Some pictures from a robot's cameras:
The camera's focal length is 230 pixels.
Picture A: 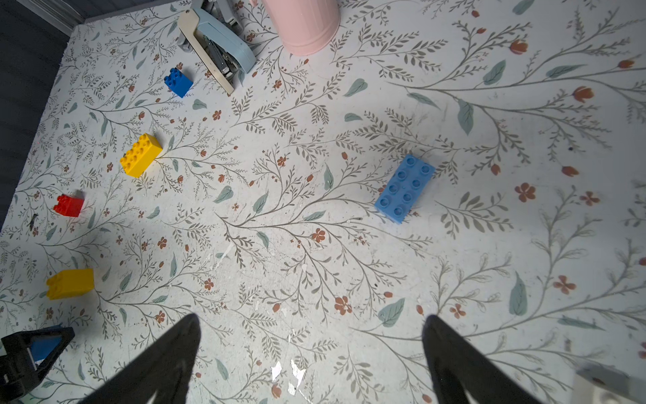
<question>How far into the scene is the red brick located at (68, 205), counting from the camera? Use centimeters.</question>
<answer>39.3</answer>
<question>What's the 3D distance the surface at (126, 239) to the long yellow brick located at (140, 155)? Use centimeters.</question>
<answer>12.9</answer>
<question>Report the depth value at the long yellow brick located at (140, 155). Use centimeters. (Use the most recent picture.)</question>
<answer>36.4</answer>
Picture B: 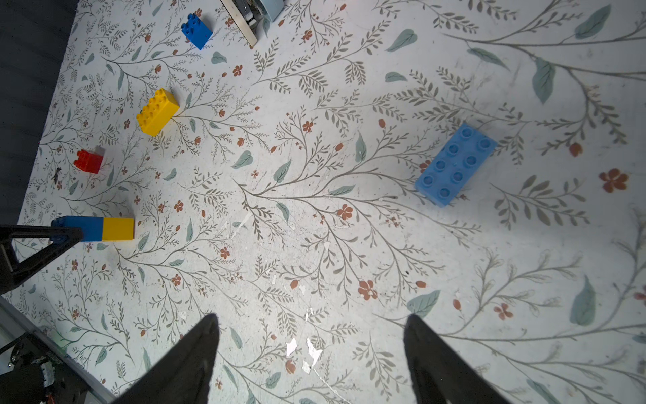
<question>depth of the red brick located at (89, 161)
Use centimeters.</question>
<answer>38.9</answer>
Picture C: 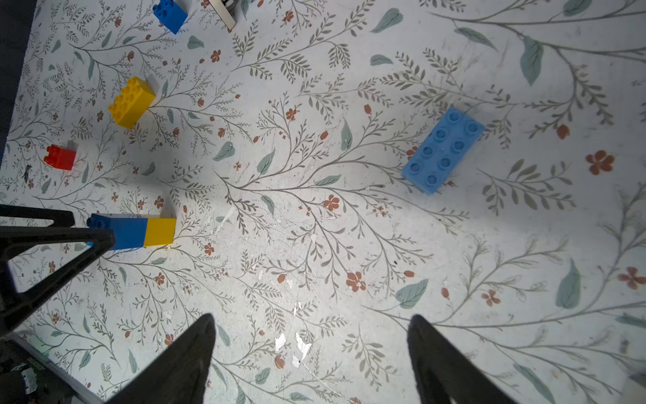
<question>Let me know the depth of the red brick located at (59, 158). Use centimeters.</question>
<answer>36.4</answer>
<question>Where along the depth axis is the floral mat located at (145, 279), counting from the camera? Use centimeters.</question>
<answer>30.8</answer>
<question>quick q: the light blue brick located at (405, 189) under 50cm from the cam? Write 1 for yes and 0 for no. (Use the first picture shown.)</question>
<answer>1</answer>
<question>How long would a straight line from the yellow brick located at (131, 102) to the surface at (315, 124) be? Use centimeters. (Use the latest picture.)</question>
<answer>27.1</answer>
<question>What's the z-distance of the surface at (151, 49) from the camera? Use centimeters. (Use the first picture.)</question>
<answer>44.3</answer>
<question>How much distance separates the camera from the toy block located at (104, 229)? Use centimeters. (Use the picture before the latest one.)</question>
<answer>30.8</answer>
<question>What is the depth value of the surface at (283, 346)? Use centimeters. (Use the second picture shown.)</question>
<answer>24.9</answer>
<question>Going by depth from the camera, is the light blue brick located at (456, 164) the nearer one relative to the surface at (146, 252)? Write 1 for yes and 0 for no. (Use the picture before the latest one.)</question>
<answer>1</answer>
